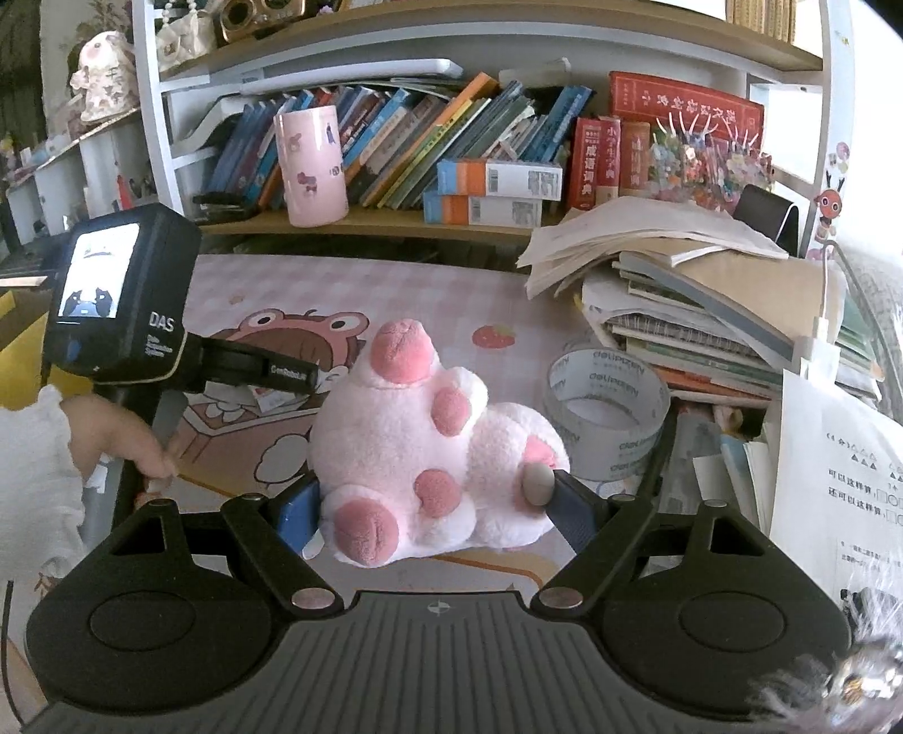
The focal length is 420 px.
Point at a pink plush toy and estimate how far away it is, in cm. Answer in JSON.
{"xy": [407, 446], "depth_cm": 12.1}
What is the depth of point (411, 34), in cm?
43.2
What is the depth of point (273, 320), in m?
0.412
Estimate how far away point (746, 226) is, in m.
0.315
